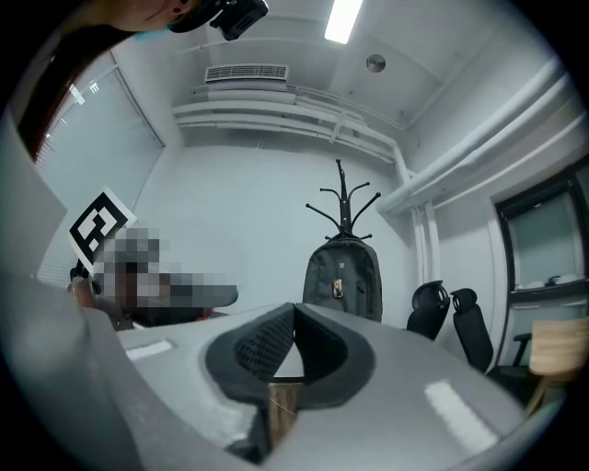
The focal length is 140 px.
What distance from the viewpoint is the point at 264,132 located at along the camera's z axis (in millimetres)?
1641

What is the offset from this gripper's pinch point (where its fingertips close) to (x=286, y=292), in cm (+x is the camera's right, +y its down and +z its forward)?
(-7.3, 48.4, 110.3)

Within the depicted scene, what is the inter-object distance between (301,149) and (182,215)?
162.2cm

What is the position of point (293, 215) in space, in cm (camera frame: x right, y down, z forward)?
(-2.4, -19.0, 140.5)

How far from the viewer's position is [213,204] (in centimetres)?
130.3

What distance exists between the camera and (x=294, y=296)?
121.1cm

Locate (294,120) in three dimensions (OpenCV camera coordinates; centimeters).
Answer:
(-0.5, -127.6, 129.4)

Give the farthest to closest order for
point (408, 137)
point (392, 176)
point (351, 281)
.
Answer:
point (392, 176), point (408, 137), point (351, 281)

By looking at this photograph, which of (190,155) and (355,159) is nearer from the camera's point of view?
(190,155)

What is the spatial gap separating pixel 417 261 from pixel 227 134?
2837 mm

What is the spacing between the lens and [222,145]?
1500 millimetres

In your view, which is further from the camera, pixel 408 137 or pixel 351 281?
pixel 408 137

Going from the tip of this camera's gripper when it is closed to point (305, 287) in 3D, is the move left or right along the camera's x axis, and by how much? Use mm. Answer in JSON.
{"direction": "right", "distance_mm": 47}

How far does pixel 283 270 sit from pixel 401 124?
8.012 feet

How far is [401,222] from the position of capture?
165.1 centimetres

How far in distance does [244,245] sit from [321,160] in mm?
1397

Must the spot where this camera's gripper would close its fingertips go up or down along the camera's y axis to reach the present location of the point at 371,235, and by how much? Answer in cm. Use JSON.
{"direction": "up", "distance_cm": 4.5}

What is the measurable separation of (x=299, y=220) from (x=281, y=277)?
1.933 ft

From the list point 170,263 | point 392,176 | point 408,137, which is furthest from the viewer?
point 392,176

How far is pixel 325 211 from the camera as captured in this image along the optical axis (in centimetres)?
148.0

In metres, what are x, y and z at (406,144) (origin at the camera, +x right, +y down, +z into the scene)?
(1.498, -1.211, 1.385)

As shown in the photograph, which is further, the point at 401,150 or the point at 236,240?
the point at 401,150

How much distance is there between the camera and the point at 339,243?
22.24 inches

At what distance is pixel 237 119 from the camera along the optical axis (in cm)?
122.3

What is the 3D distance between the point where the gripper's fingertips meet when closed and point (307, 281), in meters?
0.479

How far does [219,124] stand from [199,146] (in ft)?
1.483

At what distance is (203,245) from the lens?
1.195m
